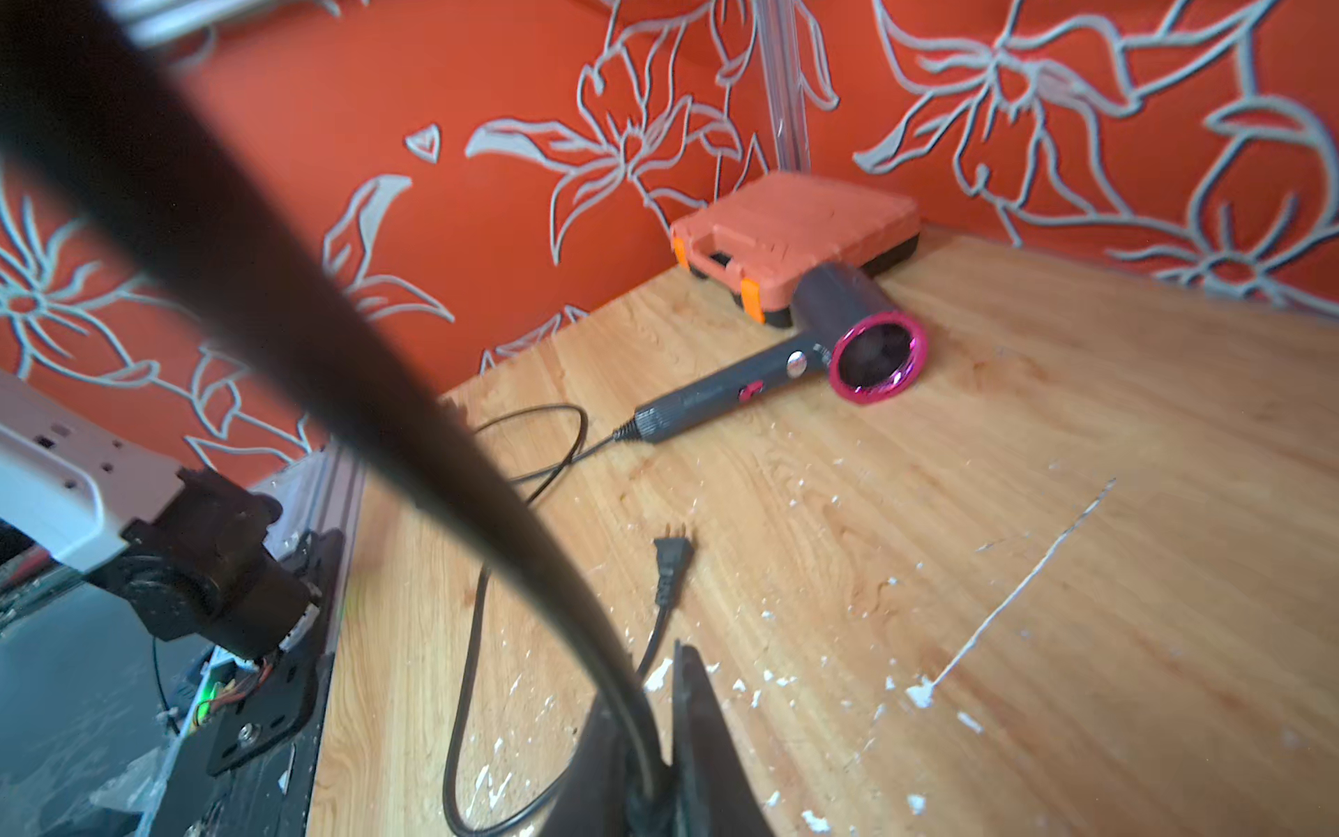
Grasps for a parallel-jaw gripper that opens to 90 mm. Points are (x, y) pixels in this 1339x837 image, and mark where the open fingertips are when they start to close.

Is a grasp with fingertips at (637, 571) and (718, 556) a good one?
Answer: Yes

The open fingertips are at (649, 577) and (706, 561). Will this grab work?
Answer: Yes

